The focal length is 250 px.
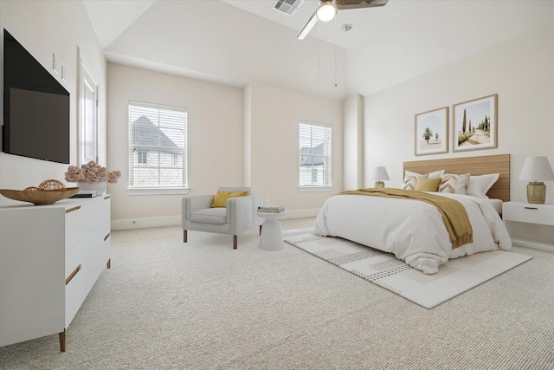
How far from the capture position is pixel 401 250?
2.47 m

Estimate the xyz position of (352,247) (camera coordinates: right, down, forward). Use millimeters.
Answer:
(934, 768, 3041)

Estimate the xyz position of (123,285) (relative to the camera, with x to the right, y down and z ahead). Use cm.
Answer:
(-126, 82, 202)

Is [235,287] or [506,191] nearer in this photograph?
[235,287]

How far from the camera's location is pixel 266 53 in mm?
4727

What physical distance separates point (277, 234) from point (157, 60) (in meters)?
3.49

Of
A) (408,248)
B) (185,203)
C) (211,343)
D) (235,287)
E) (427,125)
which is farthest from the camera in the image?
(427,125)

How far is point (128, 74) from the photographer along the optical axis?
14.0 feet

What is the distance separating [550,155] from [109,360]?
198 inches

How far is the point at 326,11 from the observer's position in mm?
2586

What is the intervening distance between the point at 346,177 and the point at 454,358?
17.1ft

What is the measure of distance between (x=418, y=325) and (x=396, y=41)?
4834 mm

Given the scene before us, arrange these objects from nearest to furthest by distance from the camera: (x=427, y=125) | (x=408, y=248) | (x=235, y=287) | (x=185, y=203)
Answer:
(x=235, y=287)
(x=408, y=248)
(x=185, y=203)
(x=427, y=125)

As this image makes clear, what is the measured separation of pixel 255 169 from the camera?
16.7 feet

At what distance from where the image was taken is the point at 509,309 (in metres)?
1.62

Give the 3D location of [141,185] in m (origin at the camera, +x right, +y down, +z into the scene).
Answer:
(-2.41, 0.00, 4.39)

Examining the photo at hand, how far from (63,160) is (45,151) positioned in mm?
404

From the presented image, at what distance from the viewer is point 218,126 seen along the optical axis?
505 centimetres

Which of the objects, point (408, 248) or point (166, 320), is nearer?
point (166, 320)

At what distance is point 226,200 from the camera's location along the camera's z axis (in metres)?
3.31

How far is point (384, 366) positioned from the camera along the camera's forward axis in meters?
1.14

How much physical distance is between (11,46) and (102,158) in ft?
8.62
